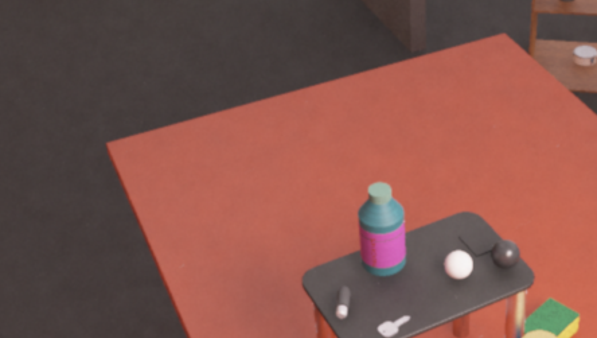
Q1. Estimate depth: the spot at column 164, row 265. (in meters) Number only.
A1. 1.80

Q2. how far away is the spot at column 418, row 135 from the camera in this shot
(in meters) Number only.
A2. 2.04

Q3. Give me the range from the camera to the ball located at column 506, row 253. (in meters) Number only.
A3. 1.35

